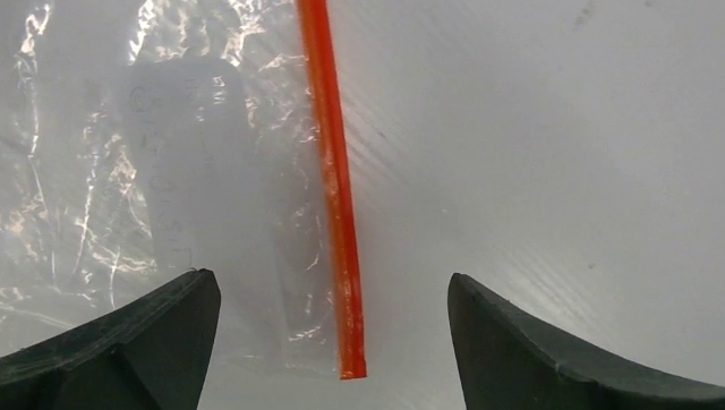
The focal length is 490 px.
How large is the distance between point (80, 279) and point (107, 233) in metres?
0.024

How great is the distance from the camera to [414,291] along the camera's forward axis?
0.806ft

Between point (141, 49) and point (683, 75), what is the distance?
26.2cm

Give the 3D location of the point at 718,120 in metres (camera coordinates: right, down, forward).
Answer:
(0.188, -0.044, 0.266)

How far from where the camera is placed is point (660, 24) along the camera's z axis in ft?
0.822

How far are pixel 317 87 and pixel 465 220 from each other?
0.314ft

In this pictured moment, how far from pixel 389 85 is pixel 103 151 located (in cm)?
12.8

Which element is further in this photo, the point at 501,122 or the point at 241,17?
the point at 501,122

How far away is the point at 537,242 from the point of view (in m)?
0.255

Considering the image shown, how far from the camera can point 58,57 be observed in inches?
7.79

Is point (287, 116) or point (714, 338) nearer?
point (287, 116)

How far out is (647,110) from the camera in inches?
10.10

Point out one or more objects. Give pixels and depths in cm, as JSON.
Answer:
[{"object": "bag", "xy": [86, 177], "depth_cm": 20.7}, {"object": "zipper", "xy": [331, 154], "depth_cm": 22.5}]

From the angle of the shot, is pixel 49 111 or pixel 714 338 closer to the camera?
pixel 49 111

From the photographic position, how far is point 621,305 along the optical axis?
27.2cm

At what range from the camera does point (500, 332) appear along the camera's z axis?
0.327 ft

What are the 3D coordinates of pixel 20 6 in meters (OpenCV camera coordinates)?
(-0.136, -0.079, 0.193)

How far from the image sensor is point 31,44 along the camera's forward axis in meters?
0.195
